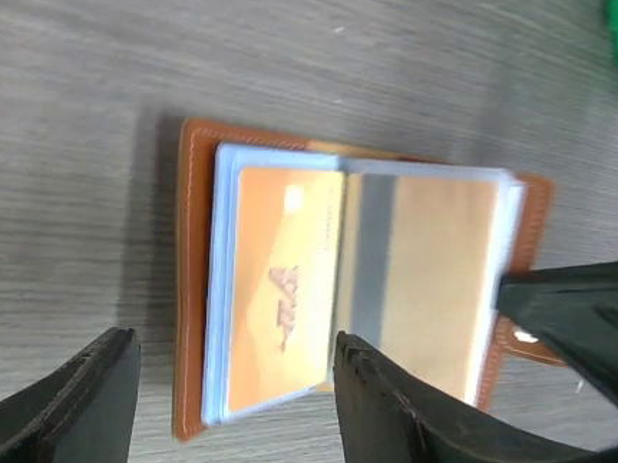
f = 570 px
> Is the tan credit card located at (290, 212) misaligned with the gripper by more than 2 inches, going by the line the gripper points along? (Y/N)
N
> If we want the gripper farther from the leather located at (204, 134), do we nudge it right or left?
right
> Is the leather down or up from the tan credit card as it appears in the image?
up
